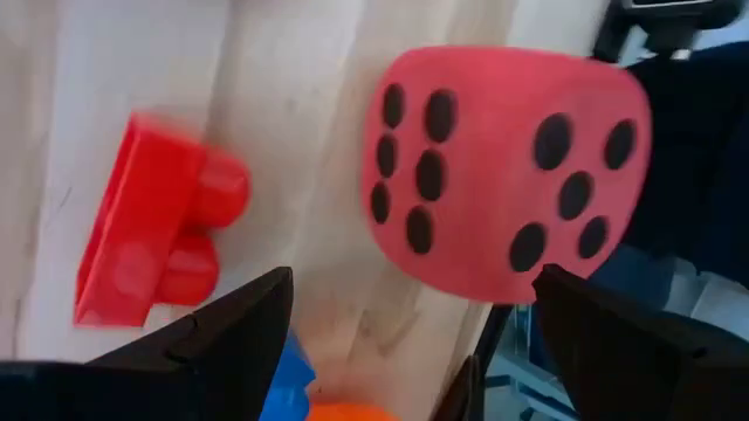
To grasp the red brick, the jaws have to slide left.
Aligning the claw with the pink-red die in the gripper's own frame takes 25 mm to the right and 29 mm up.
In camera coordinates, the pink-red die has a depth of 105 mm.
